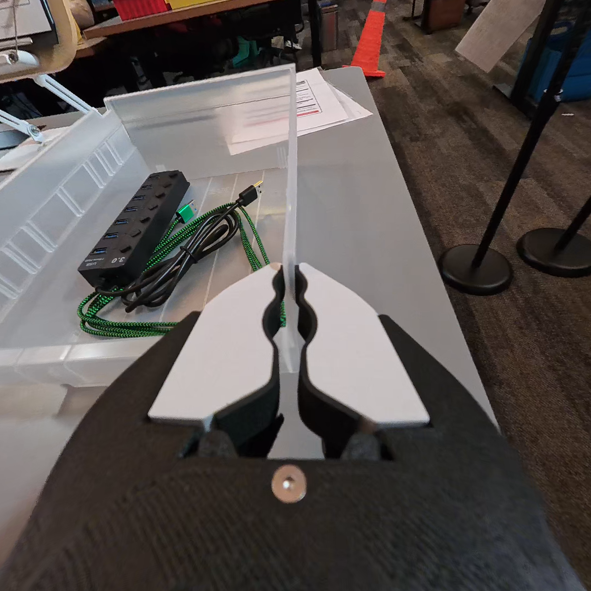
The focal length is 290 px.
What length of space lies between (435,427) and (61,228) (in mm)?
302

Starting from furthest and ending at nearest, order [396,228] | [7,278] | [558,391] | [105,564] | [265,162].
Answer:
[558,391]
[265,162]
[396,228]
[7,278]
[105,564]

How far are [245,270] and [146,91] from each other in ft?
0.730

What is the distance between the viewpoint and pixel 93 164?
0.911ft

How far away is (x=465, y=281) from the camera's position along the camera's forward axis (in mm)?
1056

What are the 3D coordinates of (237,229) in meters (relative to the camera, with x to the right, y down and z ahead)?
(-0.057, -0.064, 0.275)

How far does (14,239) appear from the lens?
206 millimetres

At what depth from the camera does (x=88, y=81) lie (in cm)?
167.1

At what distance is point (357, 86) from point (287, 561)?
621 mm

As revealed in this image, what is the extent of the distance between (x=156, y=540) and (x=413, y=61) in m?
3.665

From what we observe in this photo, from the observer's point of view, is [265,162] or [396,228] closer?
[396,228]

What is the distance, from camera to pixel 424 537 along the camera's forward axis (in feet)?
0.154

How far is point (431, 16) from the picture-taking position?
10.053ft

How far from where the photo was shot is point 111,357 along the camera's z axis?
15.2cm

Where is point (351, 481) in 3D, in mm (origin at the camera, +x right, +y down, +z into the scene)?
(10, 32, 53)

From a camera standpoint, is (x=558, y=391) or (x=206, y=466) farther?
(x=558, y=391)

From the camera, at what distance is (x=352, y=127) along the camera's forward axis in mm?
401

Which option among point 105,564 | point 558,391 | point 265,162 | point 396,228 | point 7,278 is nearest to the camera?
point 105,564

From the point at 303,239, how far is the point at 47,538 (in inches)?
9.72

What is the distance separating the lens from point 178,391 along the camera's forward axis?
71mm

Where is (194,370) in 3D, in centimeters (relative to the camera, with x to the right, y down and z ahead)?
(-2.7, 1.9, 7.6)

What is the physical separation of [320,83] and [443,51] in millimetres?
3236
